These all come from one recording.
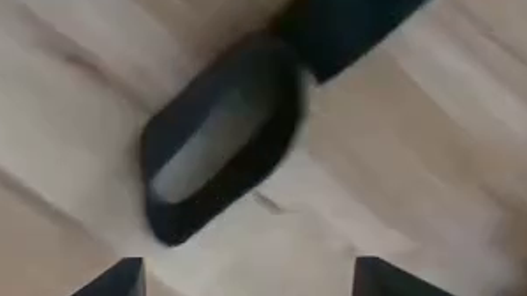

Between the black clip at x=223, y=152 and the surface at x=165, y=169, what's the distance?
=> 1.6cm
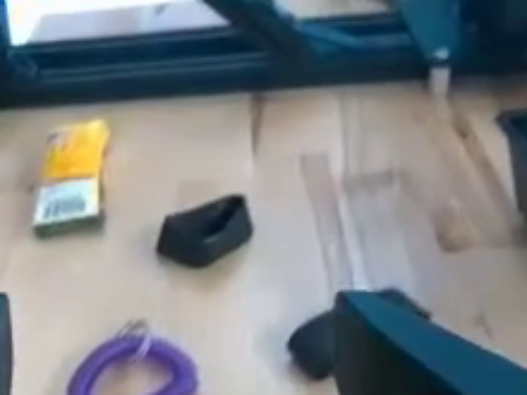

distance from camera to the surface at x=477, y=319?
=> 36.3cm
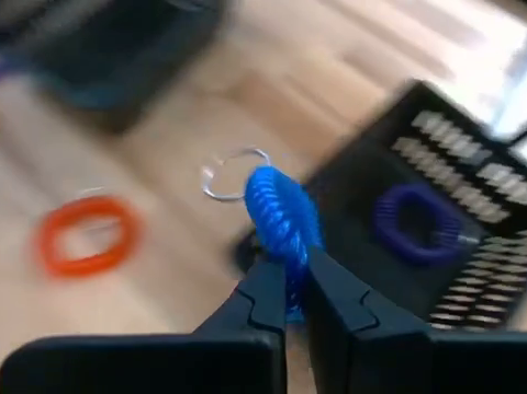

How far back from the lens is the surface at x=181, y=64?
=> 26.6cm
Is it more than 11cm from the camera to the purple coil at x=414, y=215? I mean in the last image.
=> yep
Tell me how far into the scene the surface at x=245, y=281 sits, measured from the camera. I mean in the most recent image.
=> 7.9cm
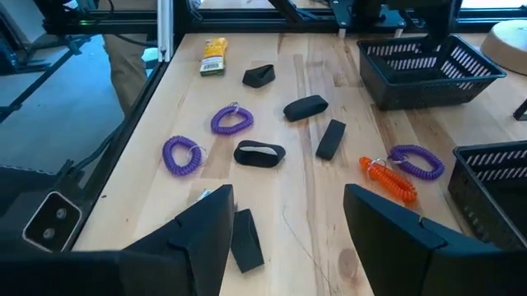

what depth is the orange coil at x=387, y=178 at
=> 27.5cm
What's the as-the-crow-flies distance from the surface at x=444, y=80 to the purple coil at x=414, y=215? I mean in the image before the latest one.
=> 13.4cm
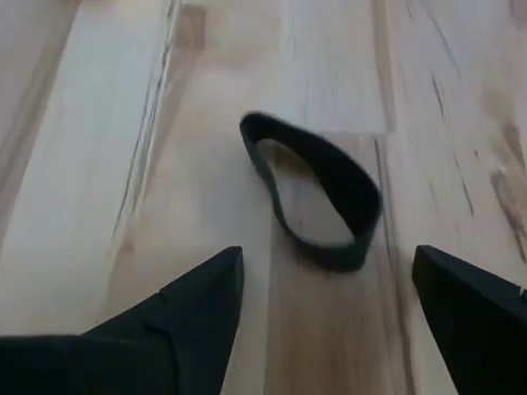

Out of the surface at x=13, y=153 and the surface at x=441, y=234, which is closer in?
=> the surface at x=441, y=234
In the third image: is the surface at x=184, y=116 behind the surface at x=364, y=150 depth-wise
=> yep
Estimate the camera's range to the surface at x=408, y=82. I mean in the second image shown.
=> 54.5cm
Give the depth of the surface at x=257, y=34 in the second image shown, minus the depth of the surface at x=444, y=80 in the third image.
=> 23.6cm
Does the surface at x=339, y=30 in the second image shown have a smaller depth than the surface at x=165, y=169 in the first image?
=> nope
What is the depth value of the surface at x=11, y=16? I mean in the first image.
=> 13.2cm
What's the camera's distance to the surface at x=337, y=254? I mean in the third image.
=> 21.5cm
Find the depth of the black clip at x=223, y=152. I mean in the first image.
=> 14.3cm
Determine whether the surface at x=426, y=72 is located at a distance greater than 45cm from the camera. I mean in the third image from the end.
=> nope
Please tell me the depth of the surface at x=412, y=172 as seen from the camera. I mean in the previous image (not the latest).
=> 28.8cm
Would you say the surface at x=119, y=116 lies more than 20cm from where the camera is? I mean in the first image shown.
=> nope
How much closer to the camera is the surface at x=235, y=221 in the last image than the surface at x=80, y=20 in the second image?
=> 53.2cm
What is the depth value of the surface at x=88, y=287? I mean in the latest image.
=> 11.7cm
